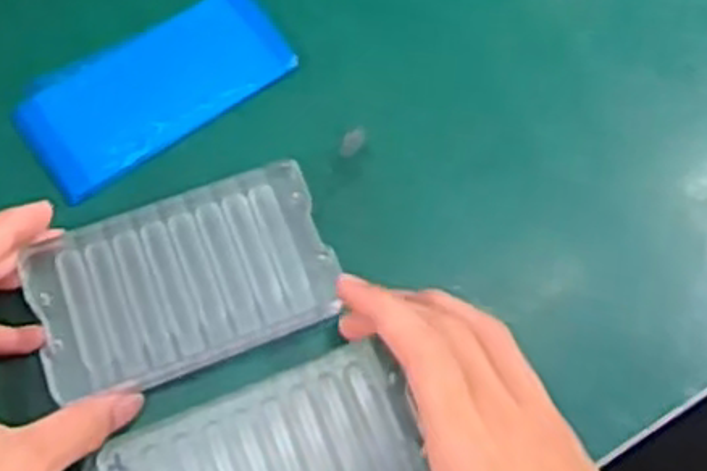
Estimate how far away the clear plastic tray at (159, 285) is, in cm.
41.5
